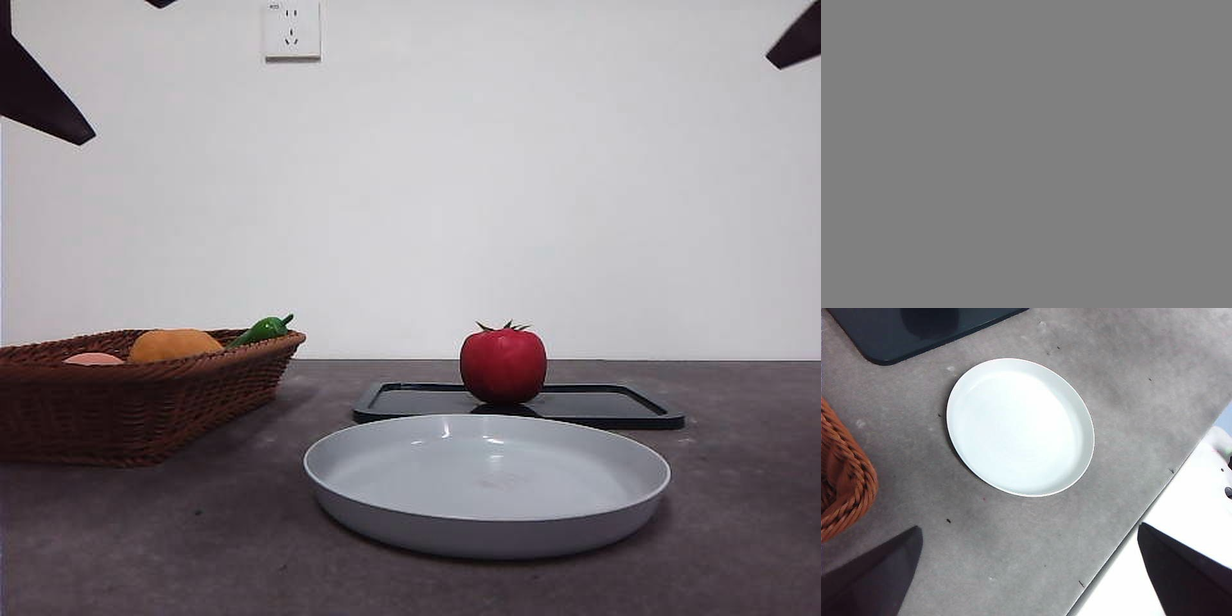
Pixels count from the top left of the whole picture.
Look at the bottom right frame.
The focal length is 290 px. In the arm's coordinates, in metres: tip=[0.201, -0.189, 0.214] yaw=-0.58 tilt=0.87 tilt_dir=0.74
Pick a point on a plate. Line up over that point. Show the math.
Plate: at (1020, 425)
Spot straight below the gripper: (977, 579)
Offset right in the picture ~ 0.039 m
Offset up in the picture ~ 0.180 m
Picture right, in the arm's axes = (cos(yaw), sin(yaw)) = (cos(-0.58), sin(-0.58)) = (0.836, -0.548)
Picture up, in the arm's axes = (-sin(yaw), cos(yaw)) = (0.548, 0.836)
Move = offset right * picture right + offset up * picture up = 0.039 * (0.836, -0.548) + 0.180 * (0.548, 0.836) = (0.131, 0.129) m
Goal = tip + move = (0.201, -0.189) + (0.131, 0.129) = (0.332, -0.060) m
Length of the move = sqrt(0.131**2 + 0.129**2) = 0.184 m
Lined up before the move (within 0.02 m)? 0.184 >= 0.02, so no
